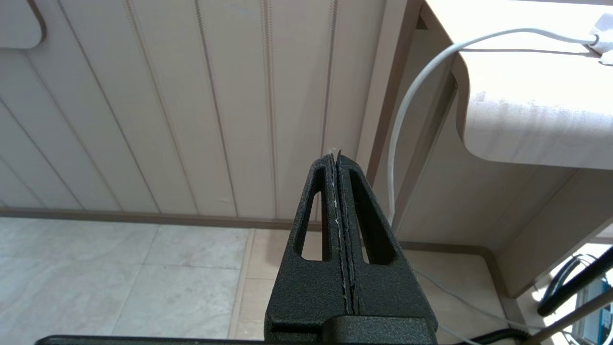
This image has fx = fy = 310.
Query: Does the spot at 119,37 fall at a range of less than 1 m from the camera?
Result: Yes
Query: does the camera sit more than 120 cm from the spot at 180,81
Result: No
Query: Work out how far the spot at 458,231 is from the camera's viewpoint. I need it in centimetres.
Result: 86.2 cm
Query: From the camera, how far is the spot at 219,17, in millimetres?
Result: 534 mm
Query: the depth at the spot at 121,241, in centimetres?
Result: 88.5 cm
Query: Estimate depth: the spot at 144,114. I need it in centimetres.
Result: 67.7 cm
